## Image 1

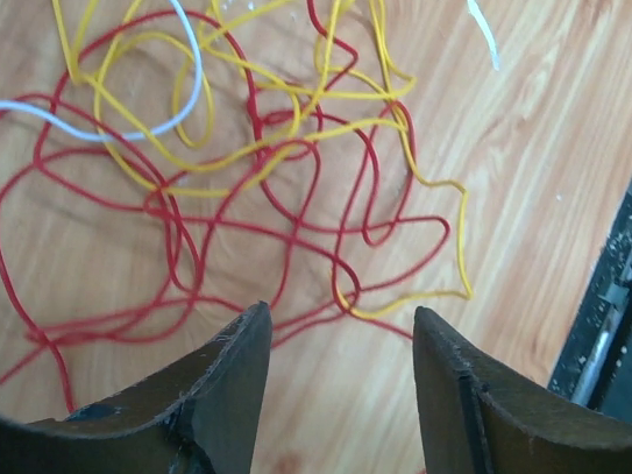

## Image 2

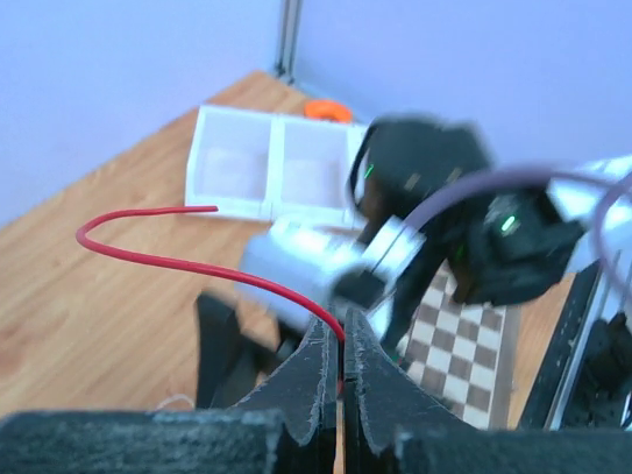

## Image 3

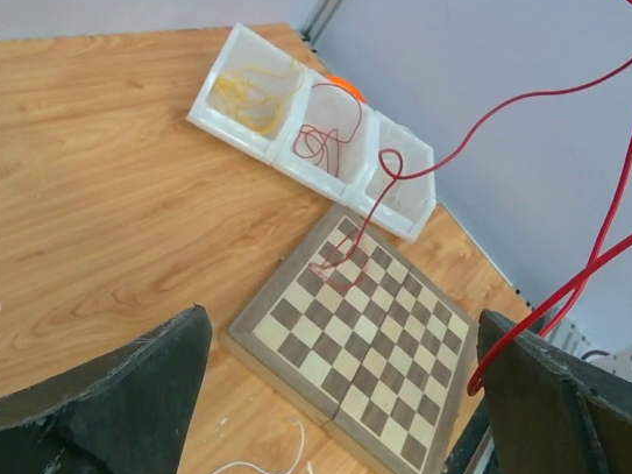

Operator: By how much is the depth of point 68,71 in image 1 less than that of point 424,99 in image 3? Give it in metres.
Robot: 0.772 m
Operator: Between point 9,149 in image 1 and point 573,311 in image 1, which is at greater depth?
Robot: point 573,311 in image 1
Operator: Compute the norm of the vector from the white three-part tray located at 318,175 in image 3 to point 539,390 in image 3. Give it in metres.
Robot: 0.613 m
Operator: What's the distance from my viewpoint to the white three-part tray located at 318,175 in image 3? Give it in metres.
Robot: 0.698 m
